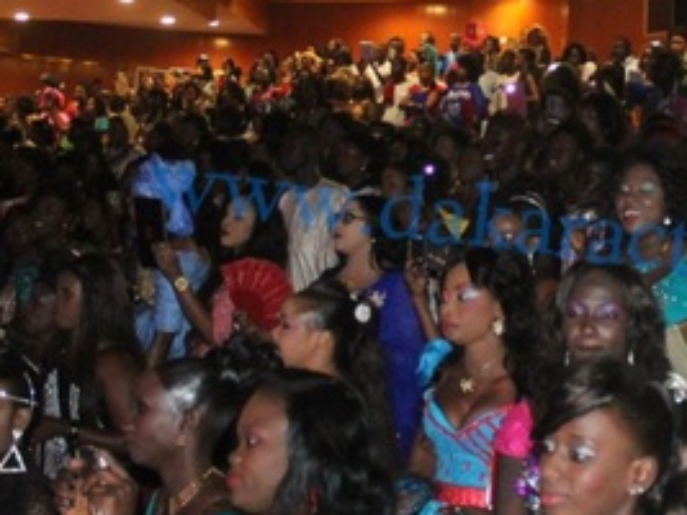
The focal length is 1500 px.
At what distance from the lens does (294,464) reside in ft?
10.7

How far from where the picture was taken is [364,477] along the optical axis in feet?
10.8

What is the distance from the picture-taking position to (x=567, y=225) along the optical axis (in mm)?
5678

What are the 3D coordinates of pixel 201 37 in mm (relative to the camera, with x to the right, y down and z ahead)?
(-2440, -3830, 26383)

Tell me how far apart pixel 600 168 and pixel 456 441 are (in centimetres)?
270

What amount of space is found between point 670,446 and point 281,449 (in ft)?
2.75

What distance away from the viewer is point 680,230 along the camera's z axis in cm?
537

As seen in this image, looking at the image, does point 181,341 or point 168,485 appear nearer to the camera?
point 168,485

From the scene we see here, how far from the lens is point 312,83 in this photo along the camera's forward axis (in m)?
14.6

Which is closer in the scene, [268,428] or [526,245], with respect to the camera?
[268,428]

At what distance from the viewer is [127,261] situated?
8711 millimetres

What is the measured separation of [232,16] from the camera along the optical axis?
24432 mm

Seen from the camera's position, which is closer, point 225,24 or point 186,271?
point 186,271

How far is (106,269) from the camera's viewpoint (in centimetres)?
585

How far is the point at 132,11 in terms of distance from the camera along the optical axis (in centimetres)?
2371

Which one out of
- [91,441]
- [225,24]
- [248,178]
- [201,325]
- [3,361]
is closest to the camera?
[3,361]

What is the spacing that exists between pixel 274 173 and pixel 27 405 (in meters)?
5.43

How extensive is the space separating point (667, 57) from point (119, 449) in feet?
24.7

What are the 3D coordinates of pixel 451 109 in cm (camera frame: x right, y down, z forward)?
(94, -129, 1307)

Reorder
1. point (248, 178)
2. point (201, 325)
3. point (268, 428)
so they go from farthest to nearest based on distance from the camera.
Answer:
point (248, 178)
point (201, 325)
point (268, 428)

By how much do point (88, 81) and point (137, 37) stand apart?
45.5 inches

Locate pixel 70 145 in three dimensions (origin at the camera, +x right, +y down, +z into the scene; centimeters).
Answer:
(-255, -107, 1453)

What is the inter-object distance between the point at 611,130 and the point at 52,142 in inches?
290
